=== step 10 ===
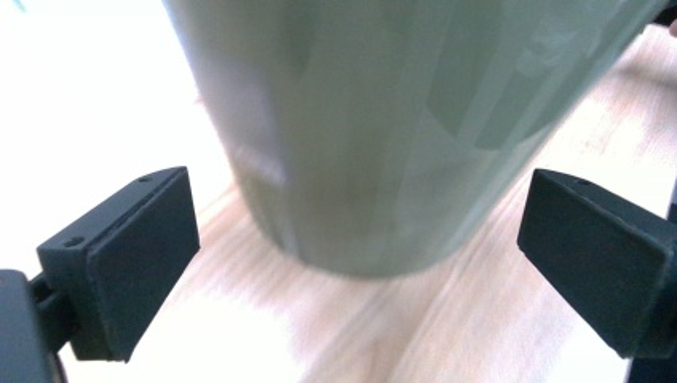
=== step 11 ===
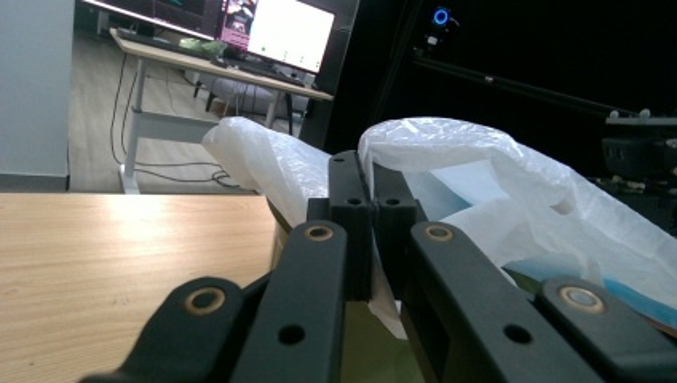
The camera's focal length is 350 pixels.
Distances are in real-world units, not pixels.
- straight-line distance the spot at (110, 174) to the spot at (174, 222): 165.7 cm
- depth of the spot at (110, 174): 183.5 cm
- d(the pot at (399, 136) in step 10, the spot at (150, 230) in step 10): 7.1 cm
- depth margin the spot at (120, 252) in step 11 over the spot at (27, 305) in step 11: 9.8 cm
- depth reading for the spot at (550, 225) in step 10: 8.6 cm
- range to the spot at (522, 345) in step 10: 17.3 cm
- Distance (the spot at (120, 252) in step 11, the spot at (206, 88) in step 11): 414.4 cm
